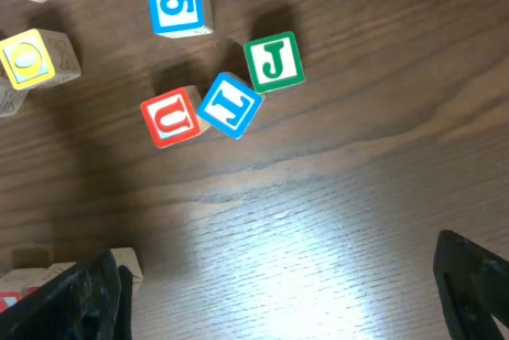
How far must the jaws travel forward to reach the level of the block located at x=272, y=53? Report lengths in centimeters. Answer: Something like 13.6 centimeters.
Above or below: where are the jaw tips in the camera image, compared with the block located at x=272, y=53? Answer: The jaw tips appear below the block located at x=272, y=53 in the camera image.
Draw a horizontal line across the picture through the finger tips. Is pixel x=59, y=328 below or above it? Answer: Pixel x=59, y=328 appears below the finger tips in the picture.
